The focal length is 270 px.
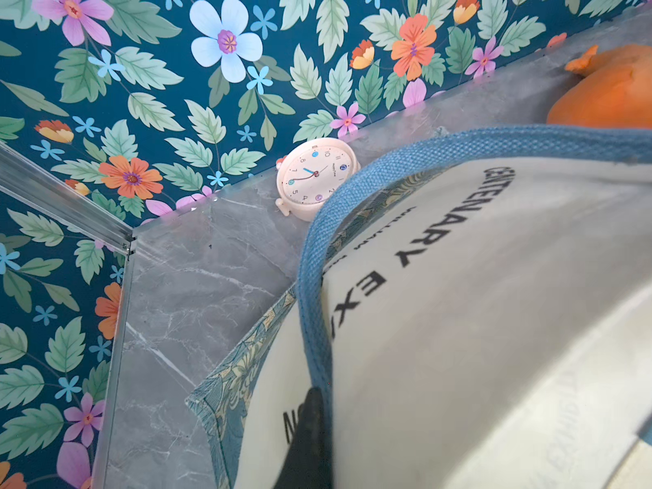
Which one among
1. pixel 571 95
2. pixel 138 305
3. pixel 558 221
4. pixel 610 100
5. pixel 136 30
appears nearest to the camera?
pixel 558 221

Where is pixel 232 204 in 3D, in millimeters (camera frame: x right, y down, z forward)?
(-164, -66, 491)

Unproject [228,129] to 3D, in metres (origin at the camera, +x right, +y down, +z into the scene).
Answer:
(-0.155, -0.172, 0.447)

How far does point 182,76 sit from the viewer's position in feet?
1.253

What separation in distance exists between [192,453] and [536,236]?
39.4 centimetres

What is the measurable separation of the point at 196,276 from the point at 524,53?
2.112ft

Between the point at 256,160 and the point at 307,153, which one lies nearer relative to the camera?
the point at 307,153

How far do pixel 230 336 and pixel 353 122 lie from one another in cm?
37.7

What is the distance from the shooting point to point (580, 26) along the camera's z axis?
43.3 centimetres

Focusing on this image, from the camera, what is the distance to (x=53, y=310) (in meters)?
0.421

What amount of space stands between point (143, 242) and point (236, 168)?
214 mm

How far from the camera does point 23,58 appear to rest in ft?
1.103

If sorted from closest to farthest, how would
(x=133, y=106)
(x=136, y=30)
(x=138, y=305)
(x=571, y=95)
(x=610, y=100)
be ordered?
(x=610, y=100)
(x=571, y=95)
(x=136, y=30)
(x=133, y=106)
(x=138, y=305)

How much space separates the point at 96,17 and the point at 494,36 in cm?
54.0

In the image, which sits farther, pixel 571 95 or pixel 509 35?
pixel 509 35

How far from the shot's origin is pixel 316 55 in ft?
1.289

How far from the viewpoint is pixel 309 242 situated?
12.8cm

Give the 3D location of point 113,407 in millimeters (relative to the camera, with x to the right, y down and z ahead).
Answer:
(-287, 207, 381)

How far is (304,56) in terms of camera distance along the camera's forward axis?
1.282 feet

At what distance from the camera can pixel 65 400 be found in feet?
1.299

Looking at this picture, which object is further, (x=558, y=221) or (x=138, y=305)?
(x=138, y=305)

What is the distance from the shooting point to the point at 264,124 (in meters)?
0.452

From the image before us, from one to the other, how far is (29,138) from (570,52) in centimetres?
82.4
